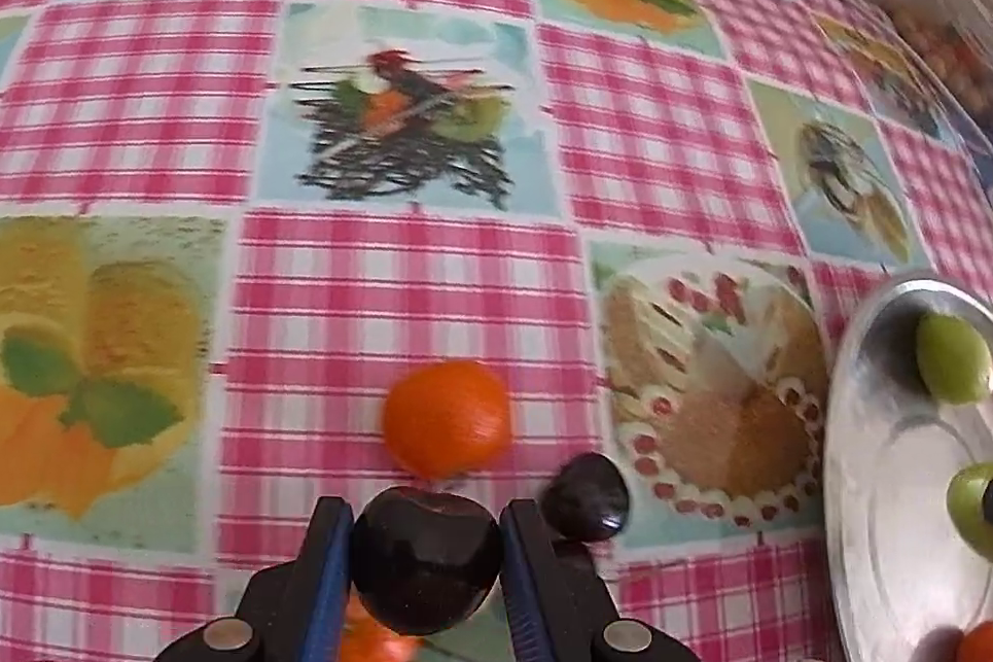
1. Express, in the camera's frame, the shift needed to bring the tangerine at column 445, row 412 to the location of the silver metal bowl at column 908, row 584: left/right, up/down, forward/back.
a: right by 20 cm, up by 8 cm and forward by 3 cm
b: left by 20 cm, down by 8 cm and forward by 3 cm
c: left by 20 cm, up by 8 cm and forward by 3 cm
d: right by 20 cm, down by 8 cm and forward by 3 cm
d
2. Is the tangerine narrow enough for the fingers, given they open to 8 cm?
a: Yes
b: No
a
